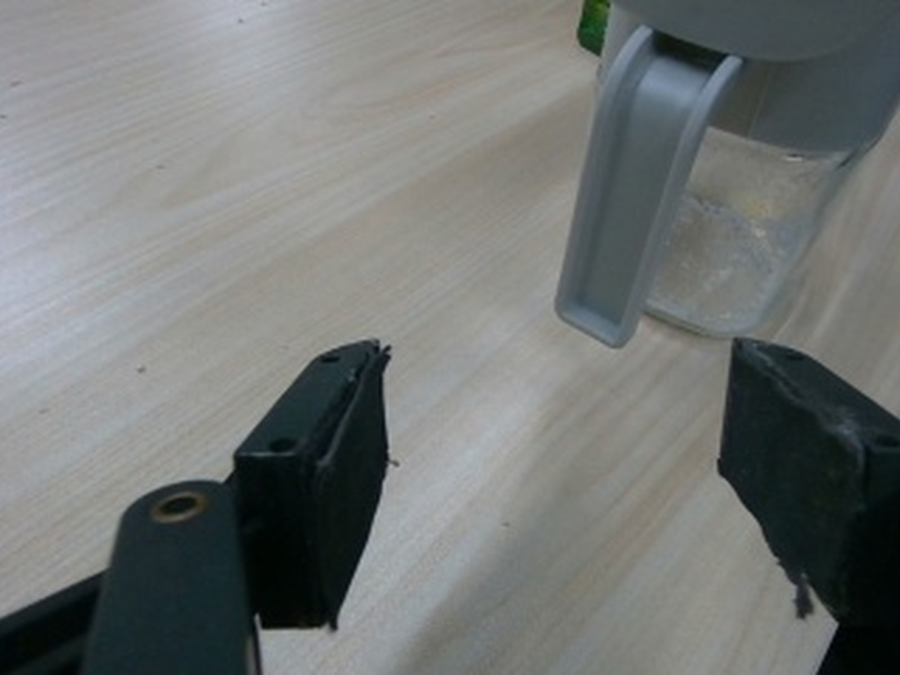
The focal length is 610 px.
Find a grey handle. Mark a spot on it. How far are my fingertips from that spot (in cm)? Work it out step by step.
Where the fingertips would meet: at (564, 372), depth ≈ 11.2 cm
Grey handle: at (631, 181), depth ≈ 13.4 cm
Forward = object depth - fingertip depth = 13.4 - 11.2 = 2.2 cm
Right of the fingertips ≈ 1.7 cm
Down from the fingertips ≈ -4.1 cm
Total distance = √(forward² + right² + down²) = √(2.2² + 1.7² + (-4.1)²) = 5.0 cm
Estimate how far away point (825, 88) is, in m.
0.129
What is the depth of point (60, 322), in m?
0.175
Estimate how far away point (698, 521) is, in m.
0.151
